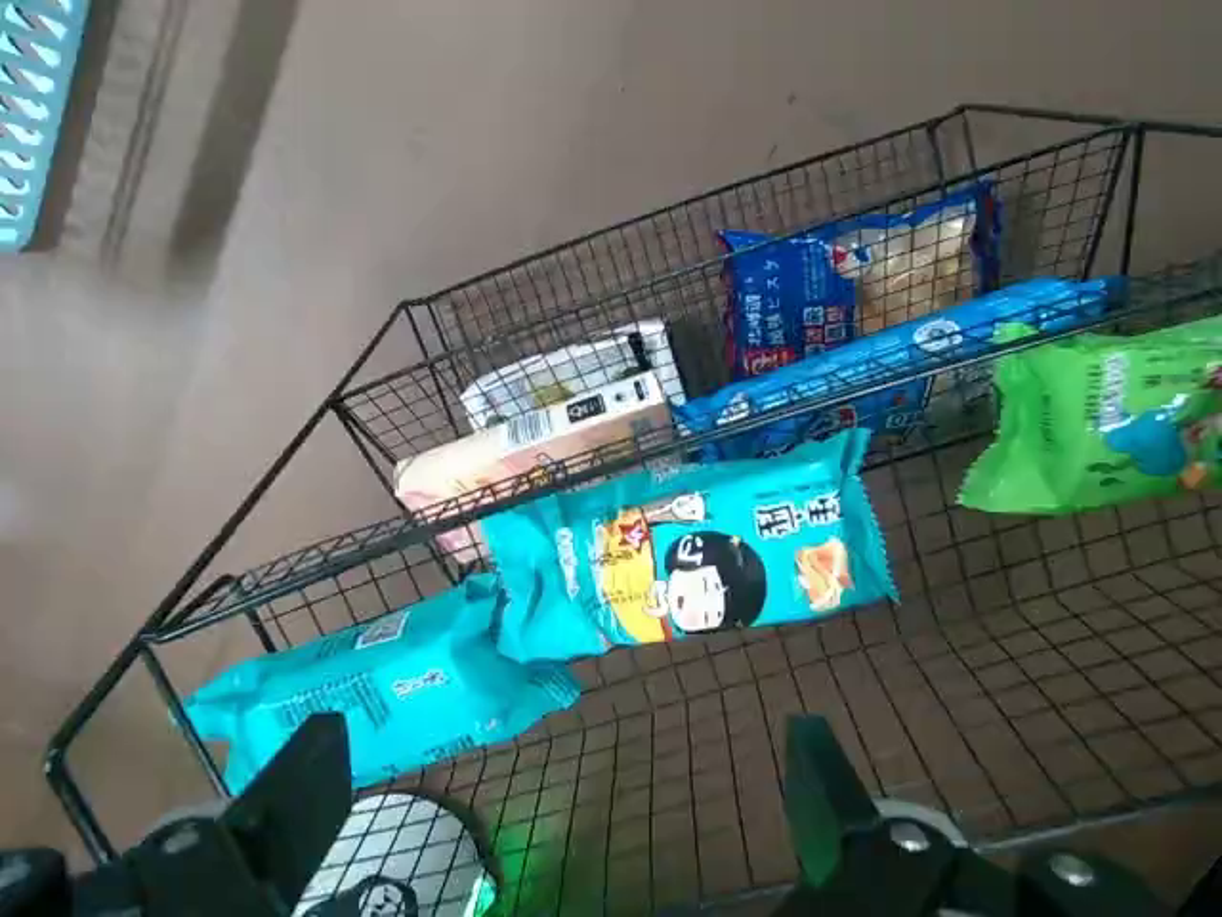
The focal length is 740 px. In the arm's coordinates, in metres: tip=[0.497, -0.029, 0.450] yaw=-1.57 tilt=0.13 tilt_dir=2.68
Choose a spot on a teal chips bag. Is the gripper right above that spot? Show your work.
Teal chips bag: at (690, 554)
Spot straight below the gripper: (597, 596)
Gap right in the picture ≈ 0.027 m
Gap up in the picture ≈ 0.012 m
Picture right, in the arm's axes = (cos(yaw), sin(yaw)) = (cos(-1.57), sin(-1.57)) = (0.001, -1.000)
Picture up, in the arm's axes = (-sin(yaw), cos(yaw)) = (1.000, 0.001)
Move = gap right × picture right + gap up × picture up = 0.027 × (0.001, -1.000) + 0.012 × (1.000, 0.001) = (0.012, -0.027) m
Target = tip + move = (0.497, -0.029) + (0.012, -0.027) = (0.509, -0.056) m
Length of the move = √(0.012² + (-0.027)²) = 0.030 m
Lined up (within 0.02 m)? 0.030 ≥ 0.02, so no
